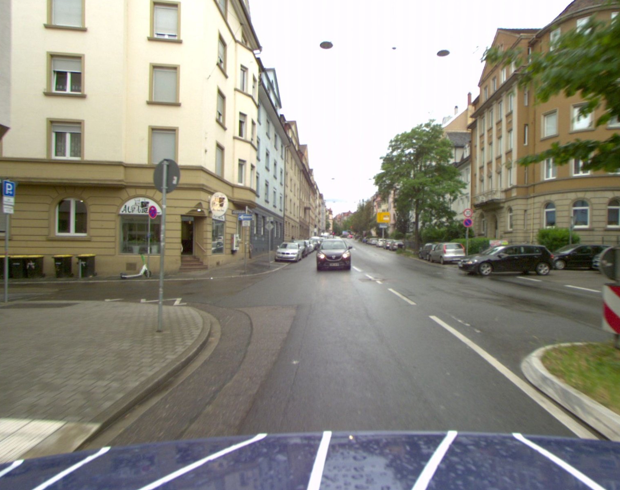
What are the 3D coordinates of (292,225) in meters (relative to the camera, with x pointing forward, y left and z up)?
(53.19, 2.38, 2.78)

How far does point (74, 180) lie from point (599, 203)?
31.2 meters

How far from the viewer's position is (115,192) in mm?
18580

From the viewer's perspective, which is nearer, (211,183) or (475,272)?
(475,272)

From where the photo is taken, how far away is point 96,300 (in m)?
11.9

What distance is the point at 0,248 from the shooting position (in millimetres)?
18231

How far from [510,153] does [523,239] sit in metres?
7.54

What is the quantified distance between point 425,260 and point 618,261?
14.6 meters

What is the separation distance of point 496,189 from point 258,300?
27215 millimetres

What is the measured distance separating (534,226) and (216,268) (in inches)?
932

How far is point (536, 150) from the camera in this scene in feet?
90.6

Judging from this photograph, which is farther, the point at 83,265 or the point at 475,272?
the point at 83,265

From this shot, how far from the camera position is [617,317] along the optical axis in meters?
4.30

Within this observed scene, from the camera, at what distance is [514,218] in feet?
96.1

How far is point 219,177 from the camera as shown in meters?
21.3

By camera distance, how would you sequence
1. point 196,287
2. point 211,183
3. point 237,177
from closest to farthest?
point 196,287, point 211,183, point 237,177

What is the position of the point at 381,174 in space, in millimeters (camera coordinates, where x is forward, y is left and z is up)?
(34595, -6866, 6633)

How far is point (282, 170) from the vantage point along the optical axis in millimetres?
43231

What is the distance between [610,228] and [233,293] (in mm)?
25799

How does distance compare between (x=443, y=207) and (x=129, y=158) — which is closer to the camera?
(x=129, y=158)

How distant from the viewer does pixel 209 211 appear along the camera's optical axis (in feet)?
65.4

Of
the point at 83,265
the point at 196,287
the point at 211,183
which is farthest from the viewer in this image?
the point at 211,183

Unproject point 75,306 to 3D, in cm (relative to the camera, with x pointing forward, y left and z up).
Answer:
(1105, 673, -176)
